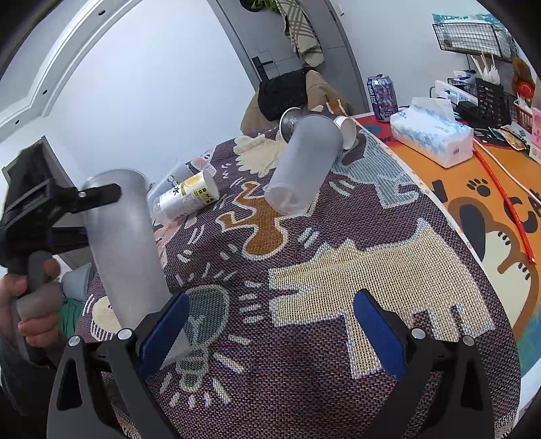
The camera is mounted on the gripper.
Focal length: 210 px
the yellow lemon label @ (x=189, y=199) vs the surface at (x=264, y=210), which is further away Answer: yellow lemon label @ (x=189, y=199)
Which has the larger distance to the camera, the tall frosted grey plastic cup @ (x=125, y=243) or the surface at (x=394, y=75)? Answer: surface at (x=394, y=75)
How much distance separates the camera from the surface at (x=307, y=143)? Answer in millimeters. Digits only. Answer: 269
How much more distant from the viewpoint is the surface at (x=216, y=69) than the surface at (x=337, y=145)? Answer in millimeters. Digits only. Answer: 990
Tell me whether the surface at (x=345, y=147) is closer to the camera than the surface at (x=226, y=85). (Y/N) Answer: Y.
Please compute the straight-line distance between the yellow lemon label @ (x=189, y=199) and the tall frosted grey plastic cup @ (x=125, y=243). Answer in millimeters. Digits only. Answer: 212
